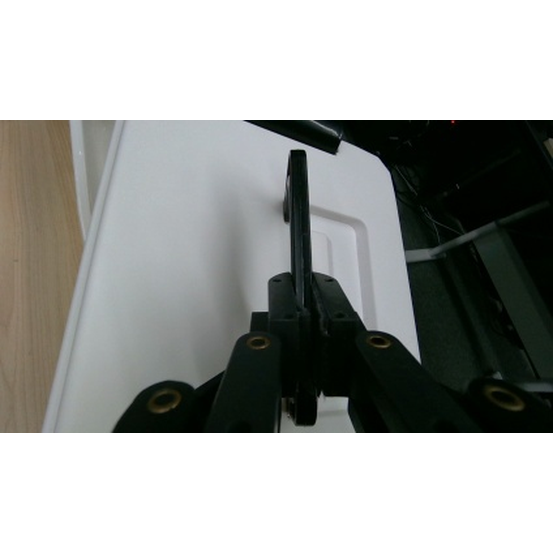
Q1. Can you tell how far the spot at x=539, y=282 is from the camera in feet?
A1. Roughly 4.1 ft.

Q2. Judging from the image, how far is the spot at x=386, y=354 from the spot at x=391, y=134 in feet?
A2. Best guess: 5.4 ft.

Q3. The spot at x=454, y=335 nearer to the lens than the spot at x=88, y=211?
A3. No

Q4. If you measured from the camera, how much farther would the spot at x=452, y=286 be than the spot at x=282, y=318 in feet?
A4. Just about 4.9 ft.

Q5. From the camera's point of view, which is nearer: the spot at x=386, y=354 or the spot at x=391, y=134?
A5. The spot at x=386, y=354 sits closer.

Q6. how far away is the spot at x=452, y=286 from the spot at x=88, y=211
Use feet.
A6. 5.8 ft or so.

